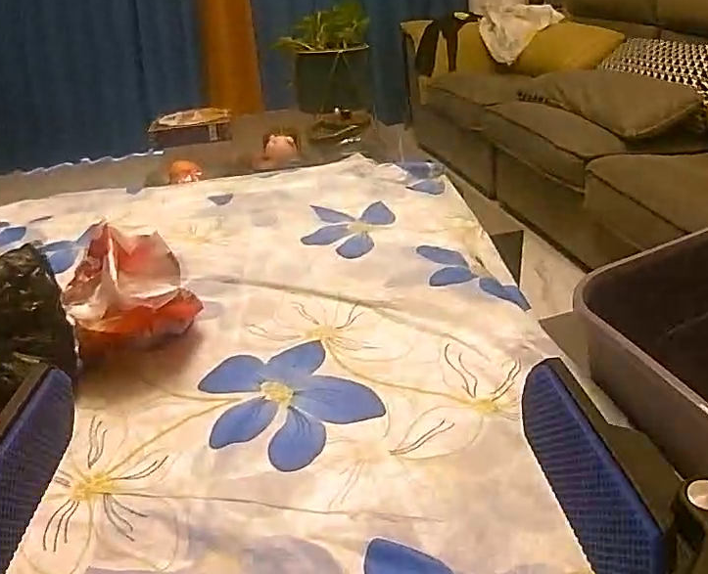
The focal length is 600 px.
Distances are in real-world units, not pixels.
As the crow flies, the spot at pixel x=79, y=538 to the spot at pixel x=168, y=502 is 4.4 cm.
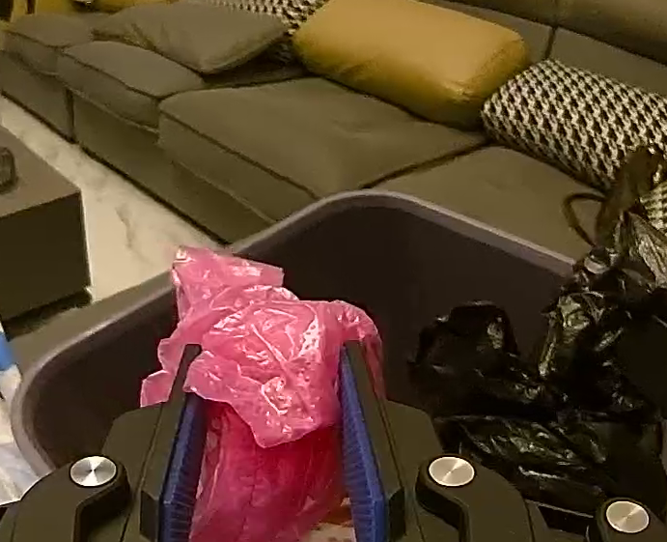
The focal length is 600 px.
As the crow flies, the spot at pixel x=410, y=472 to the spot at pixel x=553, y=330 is 7.9 cm.
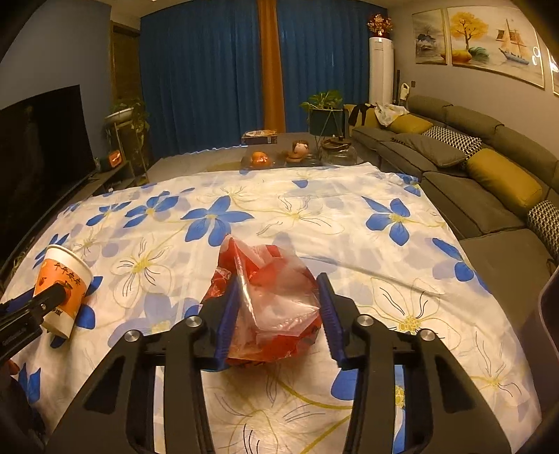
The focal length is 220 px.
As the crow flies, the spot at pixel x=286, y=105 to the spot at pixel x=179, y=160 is 160.9 cm.
